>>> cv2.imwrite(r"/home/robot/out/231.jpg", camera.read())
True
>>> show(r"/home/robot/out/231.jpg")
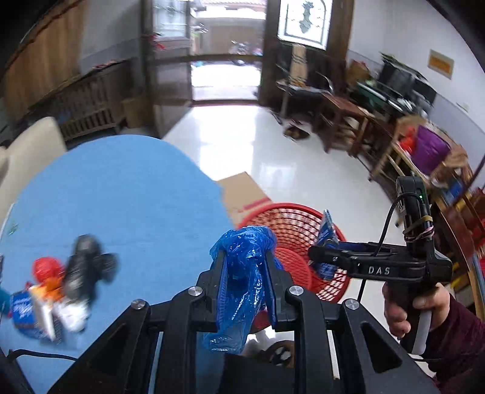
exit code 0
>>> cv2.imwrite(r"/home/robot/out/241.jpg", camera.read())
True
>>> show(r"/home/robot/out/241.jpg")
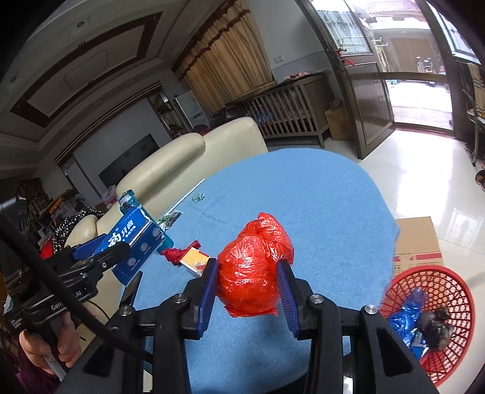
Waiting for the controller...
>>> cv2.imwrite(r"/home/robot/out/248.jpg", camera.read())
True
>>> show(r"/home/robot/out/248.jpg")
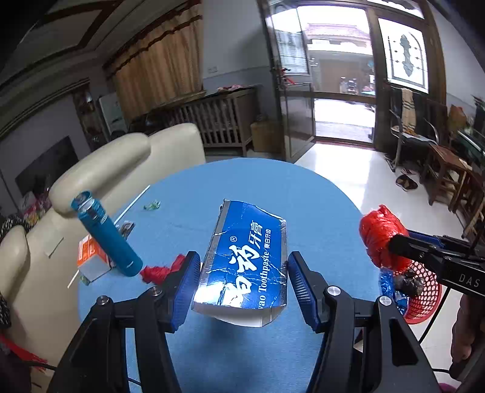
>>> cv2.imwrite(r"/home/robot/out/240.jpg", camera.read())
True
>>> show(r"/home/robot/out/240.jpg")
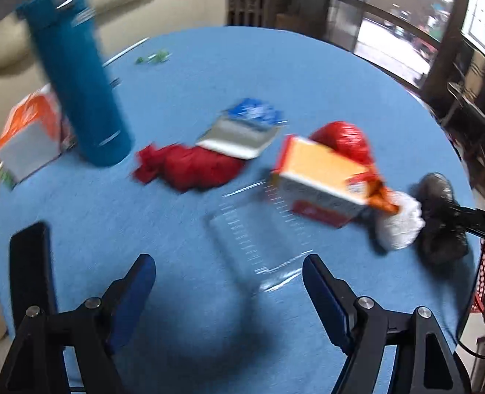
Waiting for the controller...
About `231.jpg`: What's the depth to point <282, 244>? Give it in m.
0.43
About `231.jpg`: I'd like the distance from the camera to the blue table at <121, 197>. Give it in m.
0.33
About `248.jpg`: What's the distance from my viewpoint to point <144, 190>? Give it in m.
0.73
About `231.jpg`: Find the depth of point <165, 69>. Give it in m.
1.24
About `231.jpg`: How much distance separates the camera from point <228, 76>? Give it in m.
2.37
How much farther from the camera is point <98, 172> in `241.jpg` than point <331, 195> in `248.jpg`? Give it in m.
2.79
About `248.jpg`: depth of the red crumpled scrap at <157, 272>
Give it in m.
0.35
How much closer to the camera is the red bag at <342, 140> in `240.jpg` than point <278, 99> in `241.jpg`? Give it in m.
1.68
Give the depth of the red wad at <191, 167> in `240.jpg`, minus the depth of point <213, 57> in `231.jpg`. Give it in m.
-1.52
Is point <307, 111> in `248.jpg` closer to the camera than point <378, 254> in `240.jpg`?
No.
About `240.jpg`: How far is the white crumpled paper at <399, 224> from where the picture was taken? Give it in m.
0.17
